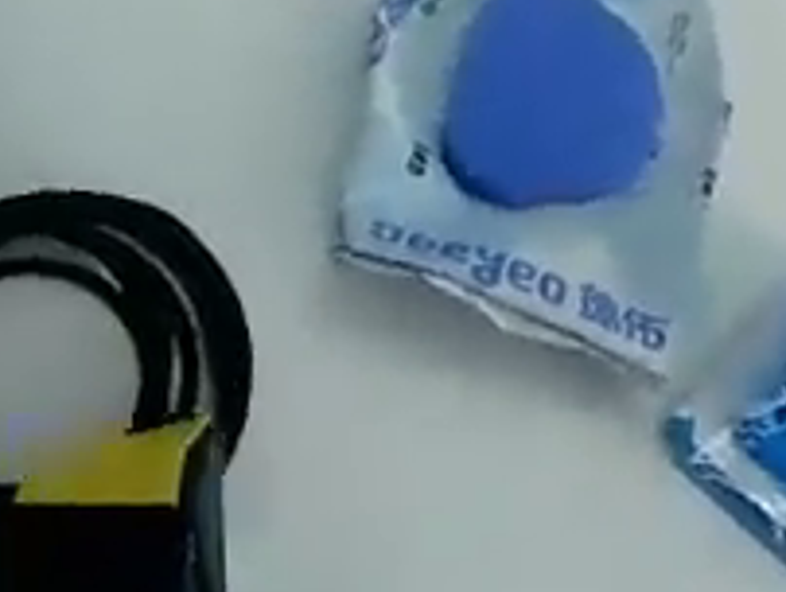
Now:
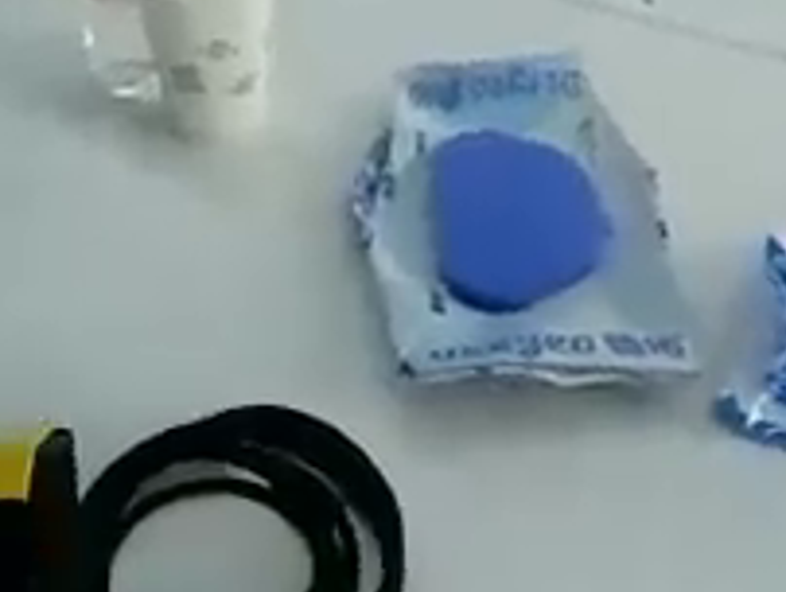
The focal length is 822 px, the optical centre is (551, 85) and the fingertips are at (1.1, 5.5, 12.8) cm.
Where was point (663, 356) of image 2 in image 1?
[636, 340]
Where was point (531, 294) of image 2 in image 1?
[529, 195]
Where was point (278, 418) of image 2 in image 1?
[166, 228]
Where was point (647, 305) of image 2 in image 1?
[651, 269]
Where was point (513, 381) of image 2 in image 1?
[450, 301]
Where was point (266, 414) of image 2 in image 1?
[156, 219]
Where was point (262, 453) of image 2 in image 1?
[139, 259]
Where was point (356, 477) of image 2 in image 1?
[220, 328]
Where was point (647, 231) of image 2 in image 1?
[693, 177]
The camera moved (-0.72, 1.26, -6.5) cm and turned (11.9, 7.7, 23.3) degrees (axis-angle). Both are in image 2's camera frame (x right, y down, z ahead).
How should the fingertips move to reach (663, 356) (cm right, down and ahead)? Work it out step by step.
Same point in image 1: (636, 340)
Lens distortion: small
With the camera's turn undone = (636, 340) rotated by (-11.9, -7.7, -23.3) degrees = (667, 495)
Shift in y = 495 − 356 = 139 px
Pixels from centre = 495 − 85 = 410 px
Depth = (focal length × move down − pixels from centre × move ahead) / shift = (822 × 1.26 − 410 × (-6.5)) / 139 = (1035.72 − (-2665)) / 139 = 3700.72 / 139 = 26.6 cm
Right of the camera ≈ 3.8 cm
Down from the camera ≈ 9.2 cm
Offset = (right, down, depth) − fingertips = (3.8, 9.2, 26.6) − (1.1, 5.5, 12.8) = (2.7, 3.7, 13.8) cm
Between the fingers? no
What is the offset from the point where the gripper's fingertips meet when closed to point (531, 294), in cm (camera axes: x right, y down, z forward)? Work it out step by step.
Same point in image 1: (529, 195)
Lens distortion: small
With the camera's turn undone = (529, 195) rotated by (-11.9, -7.7, -23.3) degrees = (500, 396)
Shift in y = 396 − 294 = 102 px
Pixels from centre = 396 − 85 = 311 px
Depth = (focal length × move down − pixels from centre × move ahead) / shift = (822 × 1.26 − 311 × (-6.5)) / 102 = (1035.72 − (-2021.5)) / 102 = 3057.22 / 102 = 30.0 cm
Right of the camera ≈ -0.7 cm
Down from the camera ≈ 7.8 cm
Offset = (right, down, depth) − fingertips = (-0.7, 7.8, 30.0) − (1.1, 5.5, 12.8) = (-1.8, 2.3, 17.2) cm
Between the fingers? no
